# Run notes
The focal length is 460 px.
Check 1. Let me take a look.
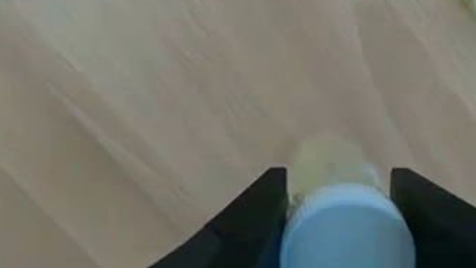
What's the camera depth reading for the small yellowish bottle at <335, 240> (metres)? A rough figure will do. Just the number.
0.09

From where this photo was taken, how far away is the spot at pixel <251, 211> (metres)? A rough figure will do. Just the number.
0.09

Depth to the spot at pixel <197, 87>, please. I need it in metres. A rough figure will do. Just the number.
0.15

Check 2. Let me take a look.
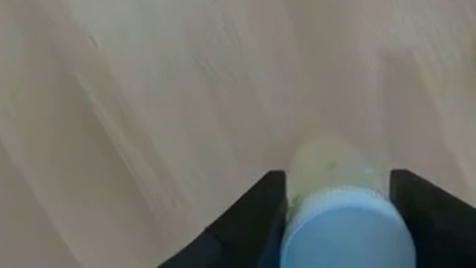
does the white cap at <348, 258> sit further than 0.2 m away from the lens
nope

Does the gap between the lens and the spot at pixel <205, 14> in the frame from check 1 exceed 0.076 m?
yep

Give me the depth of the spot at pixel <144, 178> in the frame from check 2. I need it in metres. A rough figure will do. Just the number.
0.15

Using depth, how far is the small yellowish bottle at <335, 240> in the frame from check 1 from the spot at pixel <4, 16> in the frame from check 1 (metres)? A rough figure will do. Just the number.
0.11

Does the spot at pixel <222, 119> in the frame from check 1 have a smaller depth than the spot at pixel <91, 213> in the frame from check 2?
yep

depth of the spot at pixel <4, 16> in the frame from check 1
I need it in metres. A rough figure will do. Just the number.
0.14

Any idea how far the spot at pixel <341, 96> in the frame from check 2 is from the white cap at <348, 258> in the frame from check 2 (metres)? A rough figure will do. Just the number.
0.08

